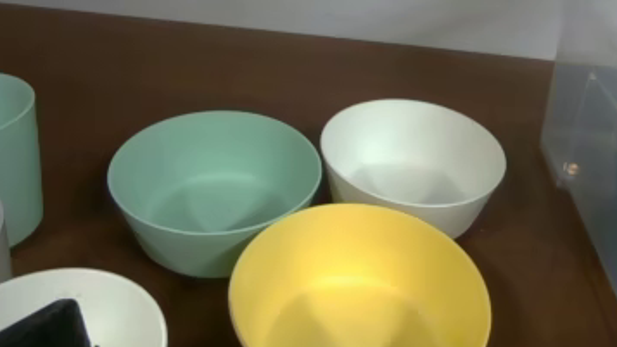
### i need the depth for the spot at pixel [455, 2]
about 57.0cm

### Which sits closer to the camera, the spot at pixel [318, 61] or the spot at pixel [239, 311], in this frame?
the spot at pixel [239, 311]

### Is it the spot at pixel [82, 50] or the spot at pixel [208, 328] that's farther from the camera?
the spot at pixel [82, 50]

### Which of the spot at pixel [476, 261] or the spot at pixel [299, 95] is the shorter distance from the camera?
the spot at pixel [476, 261]

### I'm wondering how far the spot at pixel [82, 50] is from the spot at pixel [455, 2].
about 37.7cm

